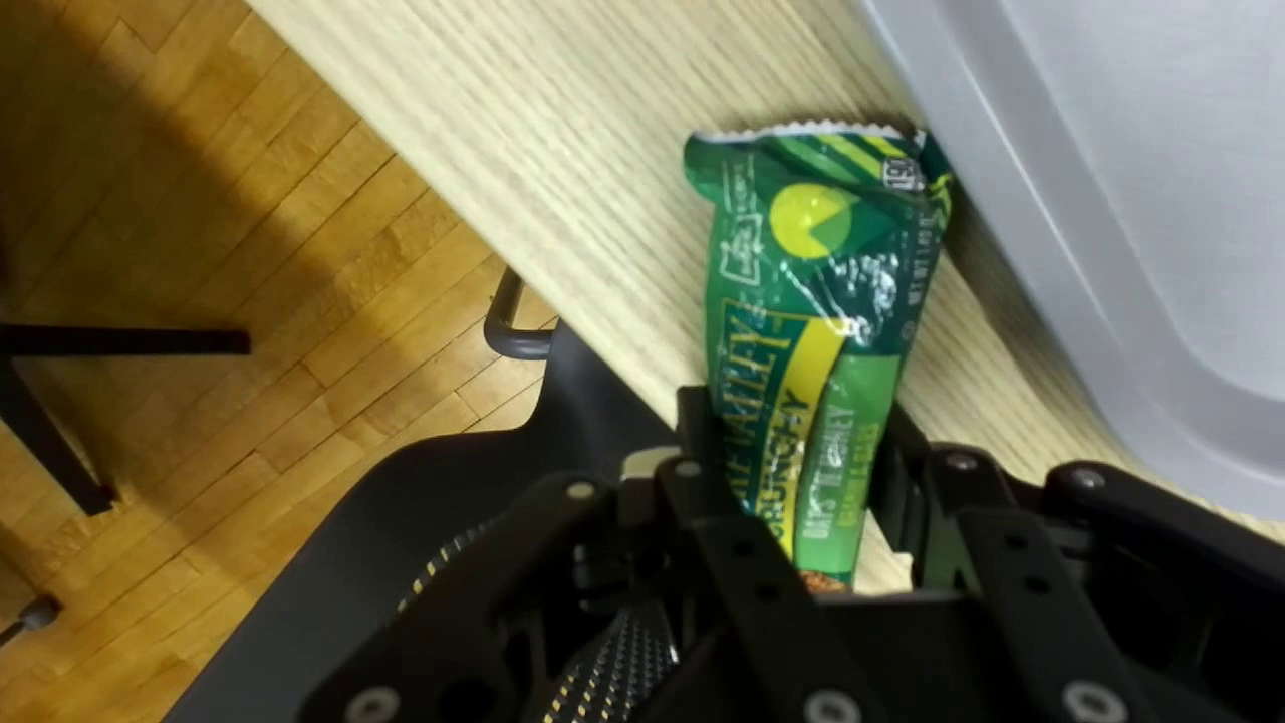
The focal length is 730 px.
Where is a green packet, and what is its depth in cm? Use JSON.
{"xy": [827, 192], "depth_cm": 12.7}
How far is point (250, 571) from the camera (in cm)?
135.1
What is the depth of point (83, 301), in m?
1.152
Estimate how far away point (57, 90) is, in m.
1.003
